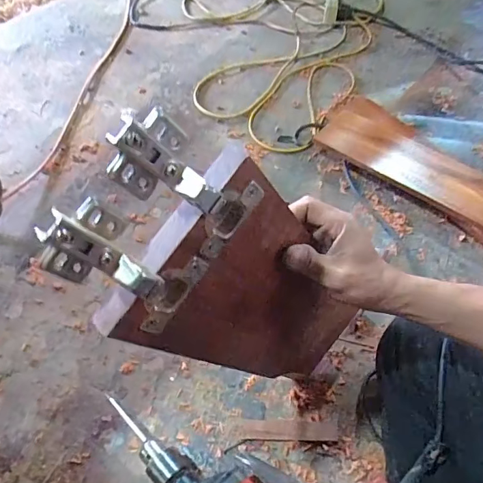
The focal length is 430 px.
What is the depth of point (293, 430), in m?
0.59
